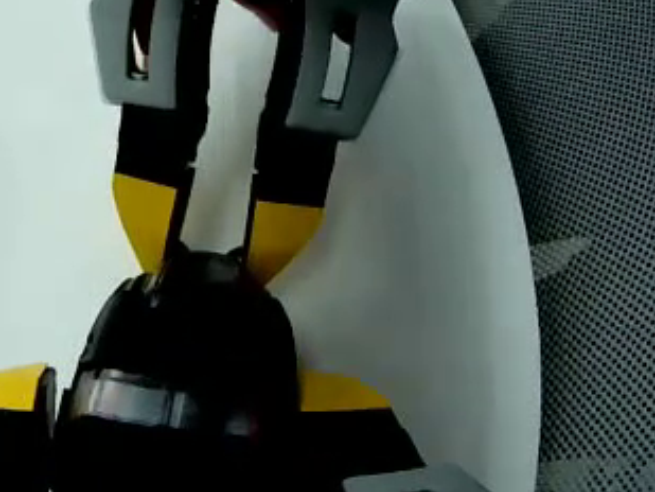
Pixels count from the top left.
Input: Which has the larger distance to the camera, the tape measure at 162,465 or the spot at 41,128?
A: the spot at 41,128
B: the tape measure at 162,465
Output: A
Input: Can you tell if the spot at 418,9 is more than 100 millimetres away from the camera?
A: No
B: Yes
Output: B
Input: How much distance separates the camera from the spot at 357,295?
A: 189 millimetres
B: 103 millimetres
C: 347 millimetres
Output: A
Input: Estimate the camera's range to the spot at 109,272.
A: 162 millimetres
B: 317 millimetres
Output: A
